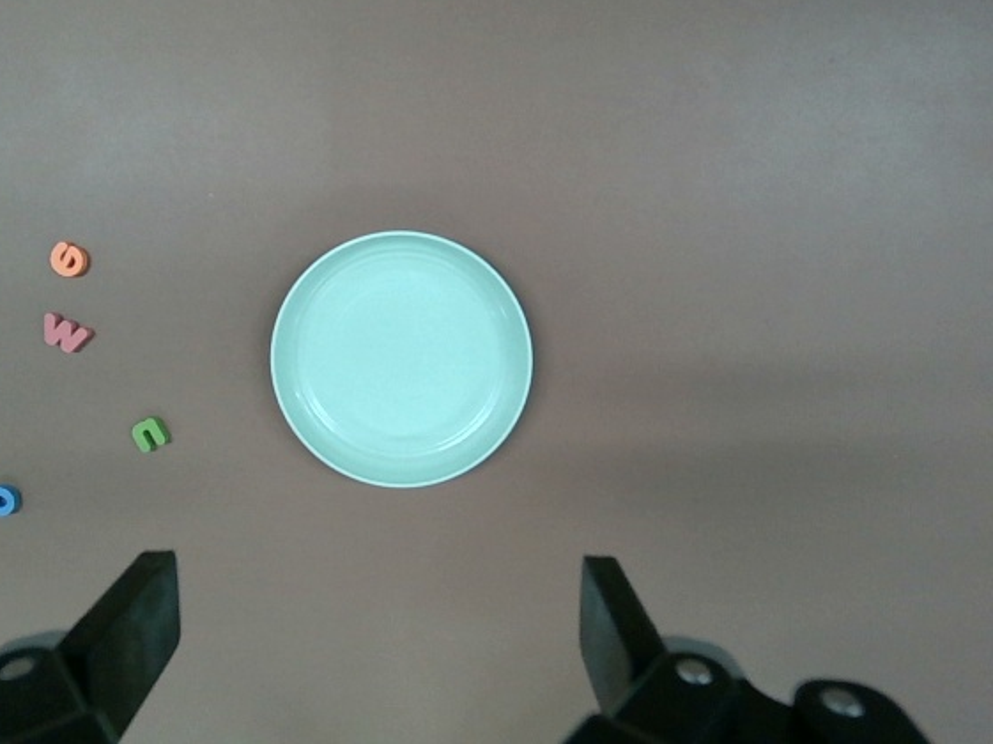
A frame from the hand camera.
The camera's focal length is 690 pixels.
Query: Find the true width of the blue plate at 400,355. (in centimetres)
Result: For the blue plate at 400,355, the width is 19.8 cm.
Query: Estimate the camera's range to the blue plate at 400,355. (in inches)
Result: The range from the camera to the blue plate at 400,355 is 21.2 in.
